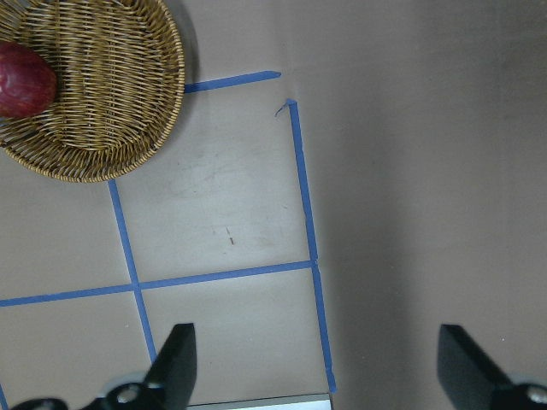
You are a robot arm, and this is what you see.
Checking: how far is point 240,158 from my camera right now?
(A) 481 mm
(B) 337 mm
(A)
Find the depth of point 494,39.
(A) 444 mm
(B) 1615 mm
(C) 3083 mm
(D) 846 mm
(A)
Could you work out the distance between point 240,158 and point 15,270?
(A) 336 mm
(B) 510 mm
(A)
